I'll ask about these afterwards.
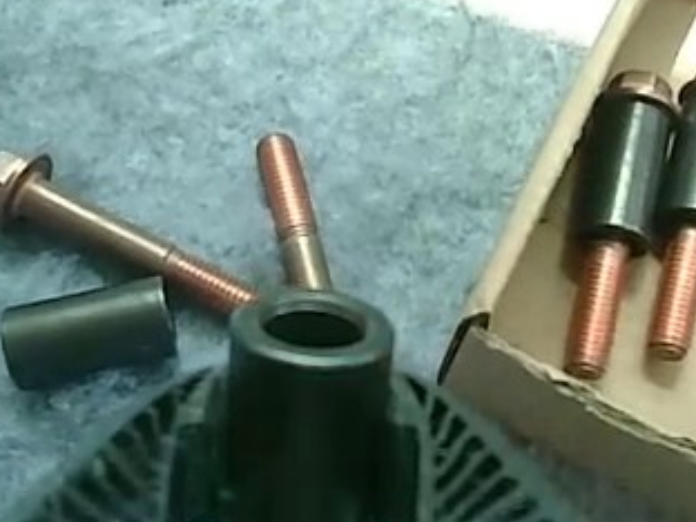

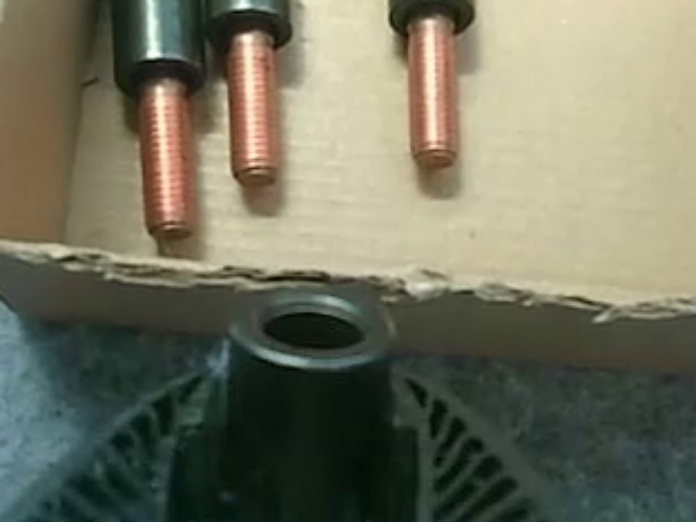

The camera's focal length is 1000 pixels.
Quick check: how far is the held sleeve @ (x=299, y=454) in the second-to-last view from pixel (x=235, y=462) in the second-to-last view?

0.9 cm

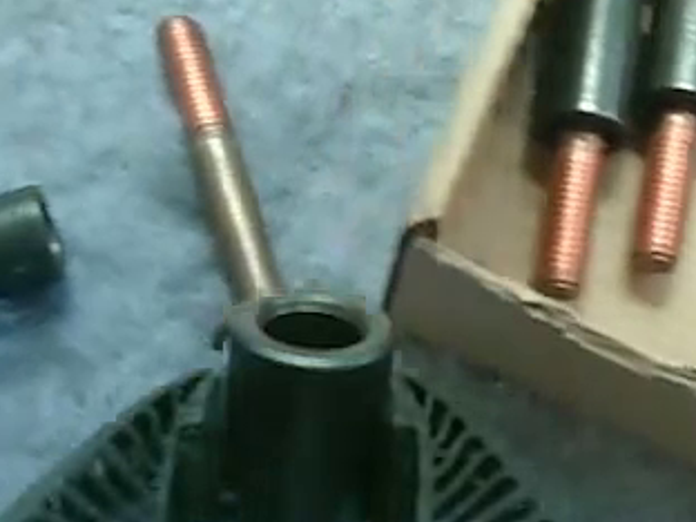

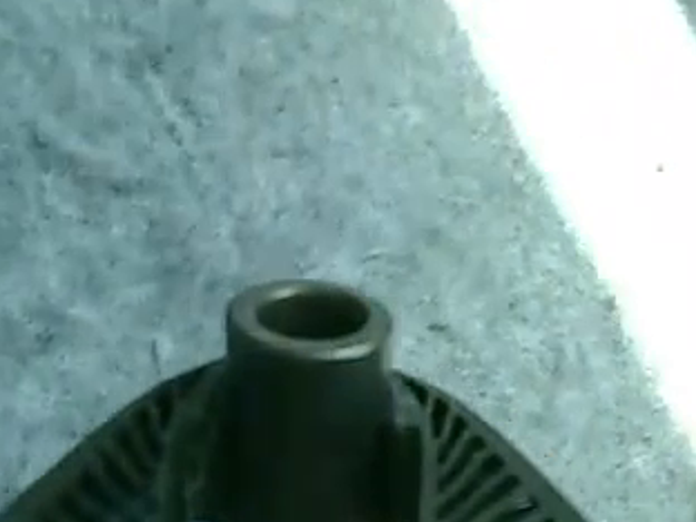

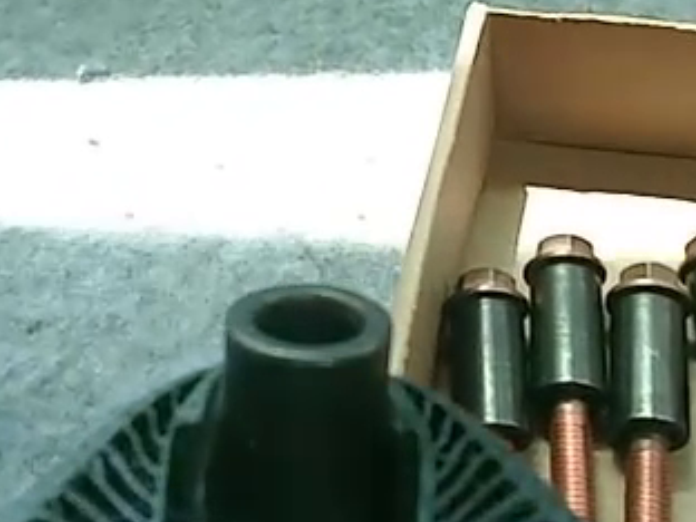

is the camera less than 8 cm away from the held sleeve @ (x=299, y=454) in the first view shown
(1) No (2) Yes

(1) No

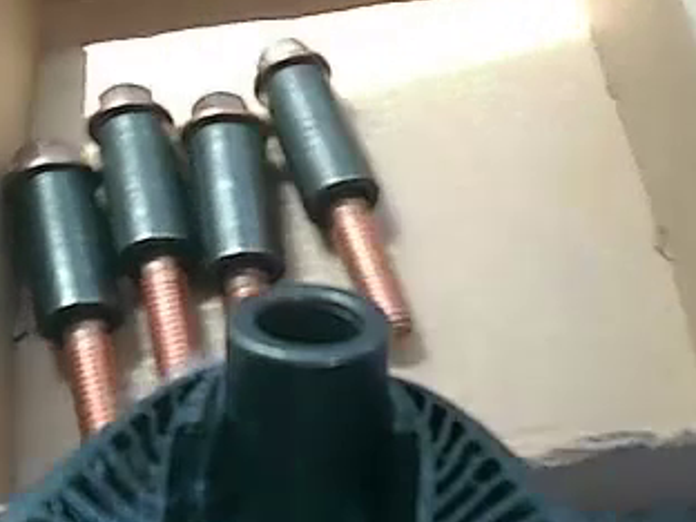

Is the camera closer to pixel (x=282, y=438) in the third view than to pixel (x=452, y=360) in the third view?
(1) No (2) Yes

(2) Yes

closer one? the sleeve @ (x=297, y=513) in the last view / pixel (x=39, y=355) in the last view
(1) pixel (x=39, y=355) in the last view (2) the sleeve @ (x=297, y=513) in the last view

(2) the sleeve @ (x=297, y=513) in the last view

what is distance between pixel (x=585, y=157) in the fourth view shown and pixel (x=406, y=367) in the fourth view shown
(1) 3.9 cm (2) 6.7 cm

(2) 6.7 cm

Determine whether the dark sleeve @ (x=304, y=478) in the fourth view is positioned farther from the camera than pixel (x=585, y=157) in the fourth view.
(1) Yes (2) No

(2) No

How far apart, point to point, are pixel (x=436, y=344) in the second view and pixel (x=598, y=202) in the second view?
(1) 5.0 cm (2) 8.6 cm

(1) 5.0 cm

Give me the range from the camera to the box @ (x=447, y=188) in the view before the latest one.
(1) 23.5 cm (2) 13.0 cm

(1) 23.5 cm

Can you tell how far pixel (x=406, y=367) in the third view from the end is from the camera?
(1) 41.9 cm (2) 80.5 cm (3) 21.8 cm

(3) 21.8 cm

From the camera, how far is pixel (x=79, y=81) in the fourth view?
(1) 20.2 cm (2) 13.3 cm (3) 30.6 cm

(1) 20.2 cm

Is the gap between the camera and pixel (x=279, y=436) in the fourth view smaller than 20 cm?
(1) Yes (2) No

(1) Yes

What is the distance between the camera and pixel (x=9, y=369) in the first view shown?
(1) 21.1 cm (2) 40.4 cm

(1) 21.1 cm

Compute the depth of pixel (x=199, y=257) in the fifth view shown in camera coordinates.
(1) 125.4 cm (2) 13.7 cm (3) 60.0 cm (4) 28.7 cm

(4) 28.7 cm

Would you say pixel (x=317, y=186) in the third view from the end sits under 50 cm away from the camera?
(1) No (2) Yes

(2) Yes

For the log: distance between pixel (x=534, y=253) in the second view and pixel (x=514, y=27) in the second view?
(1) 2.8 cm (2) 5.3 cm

(2) 5.3 cm

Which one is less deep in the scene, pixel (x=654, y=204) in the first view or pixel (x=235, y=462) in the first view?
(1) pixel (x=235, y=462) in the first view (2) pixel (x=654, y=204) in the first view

(1) pixel (x=235, y=462) in the first view

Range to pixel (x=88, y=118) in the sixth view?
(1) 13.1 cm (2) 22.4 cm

(2) 22.4 cm

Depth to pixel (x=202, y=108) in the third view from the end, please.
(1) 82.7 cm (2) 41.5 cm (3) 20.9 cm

(3) 20.9 cm

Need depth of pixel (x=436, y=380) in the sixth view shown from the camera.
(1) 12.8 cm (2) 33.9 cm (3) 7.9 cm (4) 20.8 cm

(4) 20.8 cm

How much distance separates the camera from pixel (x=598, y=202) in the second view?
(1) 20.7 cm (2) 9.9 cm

(1) 20.7 cm

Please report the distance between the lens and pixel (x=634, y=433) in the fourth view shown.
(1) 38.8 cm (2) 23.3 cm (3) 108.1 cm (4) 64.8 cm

(2) 23.3 cm

